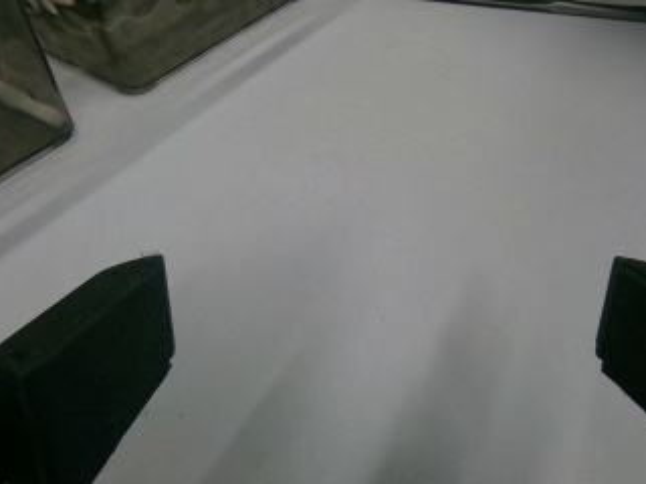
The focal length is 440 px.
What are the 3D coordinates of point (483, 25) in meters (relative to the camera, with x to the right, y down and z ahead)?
(0.109, -0.148, 0.292)

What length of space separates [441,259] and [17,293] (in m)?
0.147

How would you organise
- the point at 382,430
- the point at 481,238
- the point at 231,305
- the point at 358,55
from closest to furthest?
the point at 382,430 < the point at 231,305 < the point at 481,238 < the point at 358,55

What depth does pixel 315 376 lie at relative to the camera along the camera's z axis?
136 mm

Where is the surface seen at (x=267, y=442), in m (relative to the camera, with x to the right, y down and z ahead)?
(-0.015, 0.056, 0.124)

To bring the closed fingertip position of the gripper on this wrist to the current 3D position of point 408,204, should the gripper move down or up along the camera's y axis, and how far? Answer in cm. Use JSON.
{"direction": "up", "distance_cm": 2.3}

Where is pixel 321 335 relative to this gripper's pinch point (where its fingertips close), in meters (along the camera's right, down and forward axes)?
(-0.016, 0.023, 0.032)

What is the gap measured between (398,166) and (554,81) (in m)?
0.133

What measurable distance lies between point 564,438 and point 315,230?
0.108 meters

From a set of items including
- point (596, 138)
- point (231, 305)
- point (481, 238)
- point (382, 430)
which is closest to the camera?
point (382, 430)

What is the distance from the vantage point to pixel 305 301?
152 millimetres

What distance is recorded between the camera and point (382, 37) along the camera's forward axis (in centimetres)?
27.0

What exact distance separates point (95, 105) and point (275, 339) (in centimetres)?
14.7

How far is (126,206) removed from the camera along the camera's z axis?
17.3 centimetres

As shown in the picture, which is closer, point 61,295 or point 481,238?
point 61,295

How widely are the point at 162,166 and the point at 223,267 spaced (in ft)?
0.194

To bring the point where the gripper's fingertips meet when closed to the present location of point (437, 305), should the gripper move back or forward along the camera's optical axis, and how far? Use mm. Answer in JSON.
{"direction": "forward", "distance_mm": 41}

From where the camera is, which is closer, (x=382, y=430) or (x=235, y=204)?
(x=382, y=430)

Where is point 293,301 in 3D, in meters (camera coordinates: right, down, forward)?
(-0.010, 0.021, 0.152)

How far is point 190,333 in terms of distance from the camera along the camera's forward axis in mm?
142

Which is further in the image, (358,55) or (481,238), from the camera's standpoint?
(358,55)

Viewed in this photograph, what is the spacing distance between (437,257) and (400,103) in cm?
9.9

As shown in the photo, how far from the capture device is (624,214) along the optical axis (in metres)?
0.189

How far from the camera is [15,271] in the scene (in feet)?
0.500

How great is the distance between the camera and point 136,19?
0.192 metres

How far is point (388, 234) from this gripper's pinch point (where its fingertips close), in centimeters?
6.1

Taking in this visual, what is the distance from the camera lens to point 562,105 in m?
0.239
